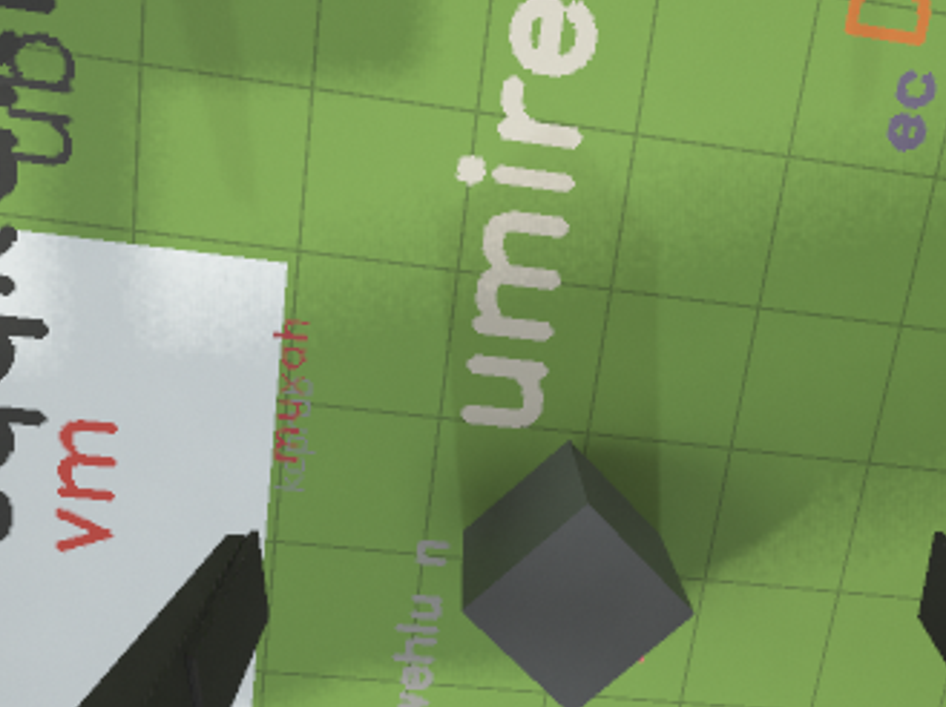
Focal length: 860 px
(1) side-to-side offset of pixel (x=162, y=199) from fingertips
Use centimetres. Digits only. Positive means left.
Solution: +7.4
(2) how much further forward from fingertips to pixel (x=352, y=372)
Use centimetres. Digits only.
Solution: 3.3
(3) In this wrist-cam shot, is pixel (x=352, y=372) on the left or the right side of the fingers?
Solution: left
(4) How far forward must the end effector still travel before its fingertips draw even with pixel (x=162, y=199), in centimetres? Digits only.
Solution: 3.5
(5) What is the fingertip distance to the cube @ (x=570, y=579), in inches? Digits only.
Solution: 0.3
